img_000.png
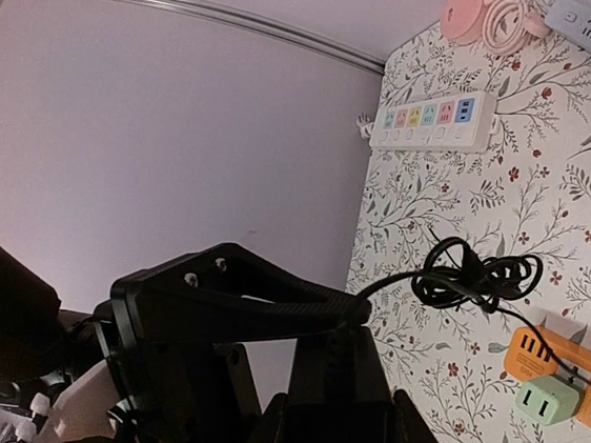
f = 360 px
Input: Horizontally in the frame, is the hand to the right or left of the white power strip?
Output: Left
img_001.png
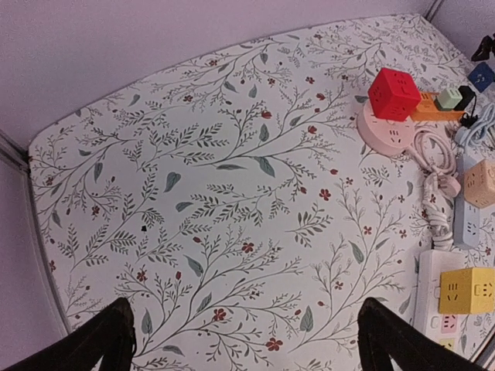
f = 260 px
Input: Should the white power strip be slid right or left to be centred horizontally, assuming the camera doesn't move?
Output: Left
